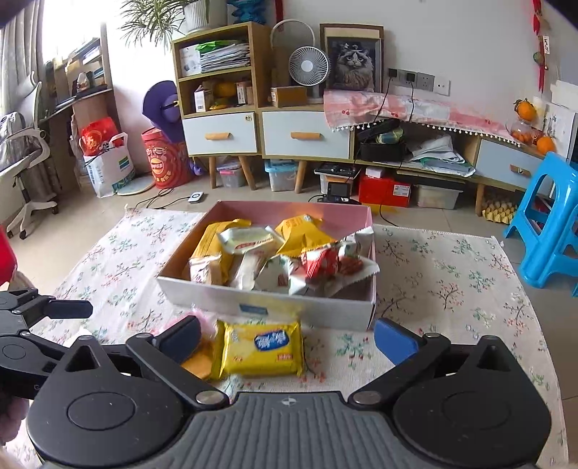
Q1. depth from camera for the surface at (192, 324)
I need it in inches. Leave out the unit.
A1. 4.4

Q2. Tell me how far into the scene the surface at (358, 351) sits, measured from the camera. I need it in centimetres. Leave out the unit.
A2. 25.7

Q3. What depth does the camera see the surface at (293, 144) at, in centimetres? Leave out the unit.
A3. 104.5

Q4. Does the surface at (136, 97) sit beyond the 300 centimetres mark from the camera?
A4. No

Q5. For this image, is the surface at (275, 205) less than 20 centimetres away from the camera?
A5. No

